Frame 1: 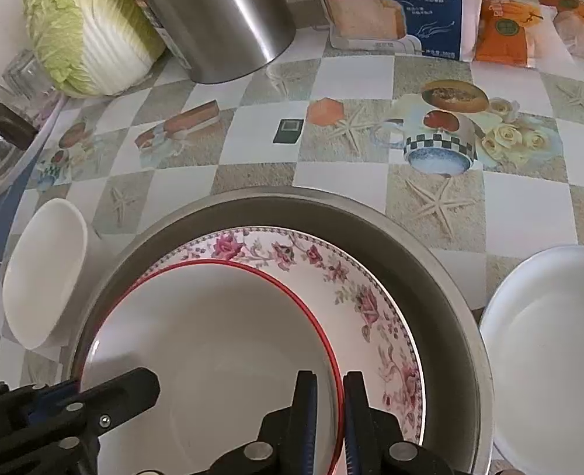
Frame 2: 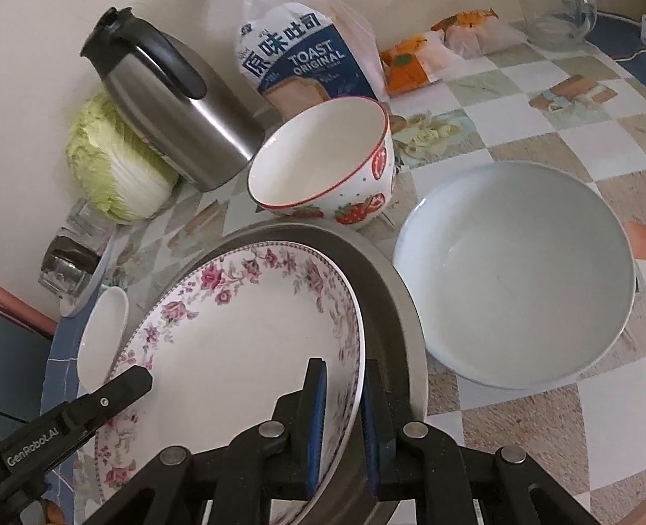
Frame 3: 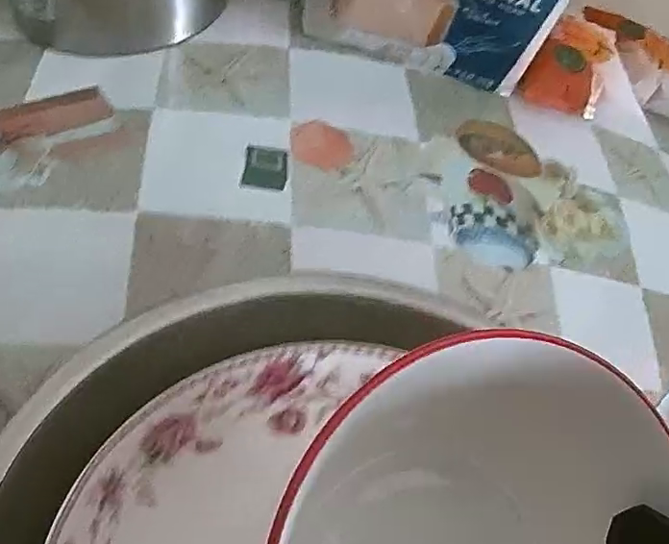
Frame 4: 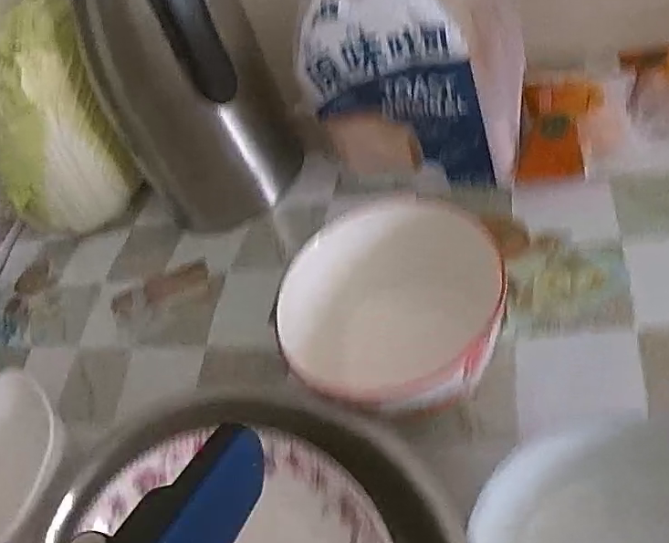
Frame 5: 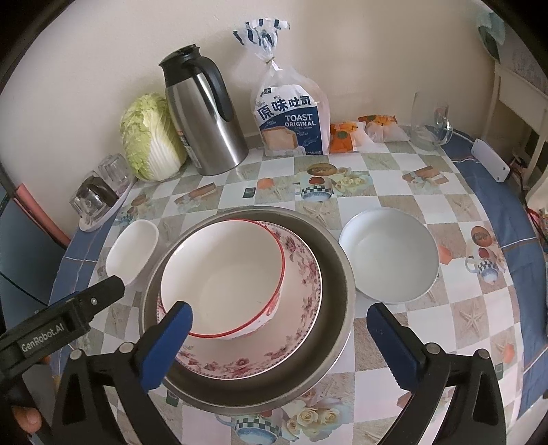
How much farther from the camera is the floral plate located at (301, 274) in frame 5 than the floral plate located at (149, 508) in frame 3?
2.3 inches.
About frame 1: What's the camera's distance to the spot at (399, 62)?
Approx. 11.1 inches.
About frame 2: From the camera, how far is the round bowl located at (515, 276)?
Approx. 5.7 inches.
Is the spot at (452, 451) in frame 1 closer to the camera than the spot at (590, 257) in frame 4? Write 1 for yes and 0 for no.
1
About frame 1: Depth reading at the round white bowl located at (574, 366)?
Approx. 5.4 inches.
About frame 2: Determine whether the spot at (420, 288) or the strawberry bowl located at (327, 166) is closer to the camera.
The spot at (420, 288).
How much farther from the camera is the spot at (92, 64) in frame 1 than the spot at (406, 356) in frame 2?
7.7 inches.
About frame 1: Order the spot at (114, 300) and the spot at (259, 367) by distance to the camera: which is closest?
The spot at (259, 367).
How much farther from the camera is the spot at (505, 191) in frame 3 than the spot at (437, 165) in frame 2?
2.8 inches.
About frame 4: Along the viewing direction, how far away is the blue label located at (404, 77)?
Approx. 12.5 inches.
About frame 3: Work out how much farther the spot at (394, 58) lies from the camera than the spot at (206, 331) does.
Approx. 6.2 inches.
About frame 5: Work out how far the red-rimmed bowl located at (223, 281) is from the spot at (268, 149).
Approx. 11.3 inches.
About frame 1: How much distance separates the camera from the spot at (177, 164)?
Approx. 11.9 inches.
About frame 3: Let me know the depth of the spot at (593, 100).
Approx. 13.7 inches.
